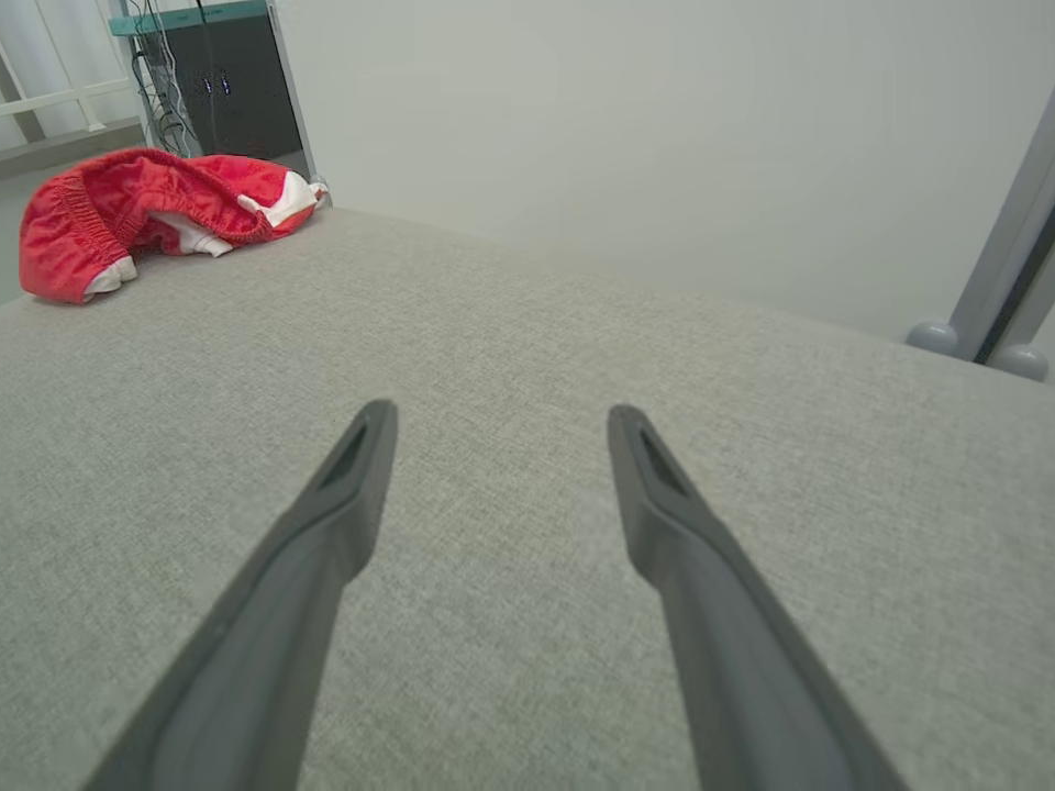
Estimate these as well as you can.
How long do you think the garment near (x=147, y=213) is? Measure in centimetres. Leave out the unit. 21.1
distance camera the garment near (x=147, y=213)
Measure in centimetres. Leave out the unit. 38.2
